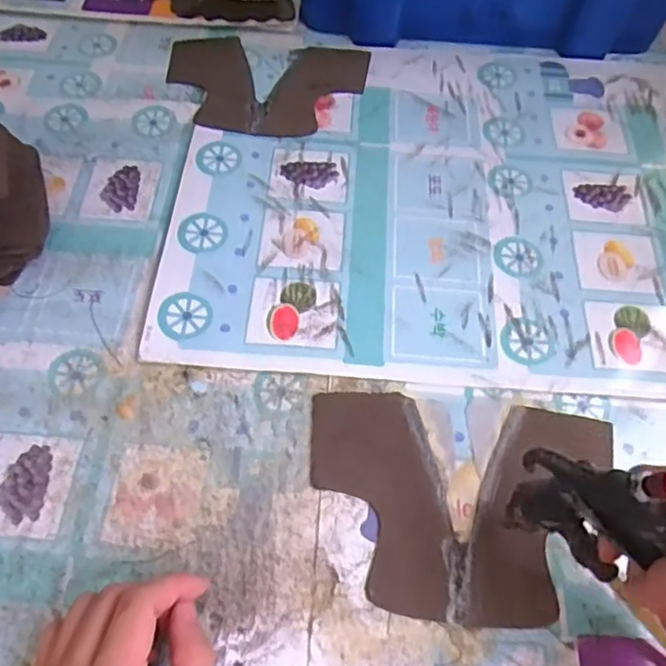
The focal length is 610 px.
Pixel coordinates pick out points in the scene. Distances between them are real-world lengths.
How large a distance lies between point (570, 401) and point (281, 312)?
8.71 inches

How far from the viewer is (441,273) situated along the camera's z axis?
1.609 ft

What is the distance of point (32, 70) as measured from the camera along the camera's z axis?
2.045ft

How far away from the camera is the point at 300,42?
2.137ft

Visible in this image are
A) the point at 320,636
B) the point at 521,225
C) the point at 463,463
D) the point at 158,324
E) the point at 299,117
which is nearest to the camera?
the point at 320,636

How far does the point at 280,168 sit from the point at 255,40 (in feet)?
0.639

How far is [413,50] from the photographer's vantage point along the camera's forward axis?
64.6 cm

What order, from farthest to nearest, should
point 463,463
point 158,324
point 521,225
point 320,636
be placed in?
1. point 521,225
2. point 158,324
3. point 463,463
4. point 320,636

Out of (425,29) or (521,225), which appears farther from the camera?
(425,29)

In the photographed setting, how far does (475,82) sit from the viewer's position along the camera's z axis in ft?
2.029

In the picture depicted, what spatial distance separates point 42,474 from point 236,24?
499mm

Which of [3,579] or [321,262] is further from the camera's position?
[321,262]

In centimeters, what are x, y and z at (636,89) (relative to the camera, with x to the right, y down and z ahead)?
(30.6, -24.5, 61.8)

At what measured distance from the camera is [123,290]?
1.575ft

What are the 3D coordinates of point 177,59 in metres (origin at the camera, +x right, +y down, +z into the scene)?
(-0.160, -0.282, 0.633)

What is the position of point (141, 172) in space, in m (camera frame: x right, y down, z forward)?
(-0.170, -0.142, 0.544)

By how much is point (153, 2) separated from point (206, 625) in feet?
2.066

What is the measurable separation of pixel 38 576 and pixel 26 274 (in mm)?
230

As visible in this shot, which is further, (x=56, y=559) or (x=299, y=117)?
(x=299, y=117)

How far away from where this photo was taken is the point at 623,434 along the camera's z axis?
1.415 feet

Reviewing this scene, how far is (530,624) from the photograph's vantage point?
36.4cm

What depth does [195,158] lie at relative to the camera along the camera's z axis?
545mm

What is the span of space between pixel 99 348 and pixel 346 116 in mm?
314
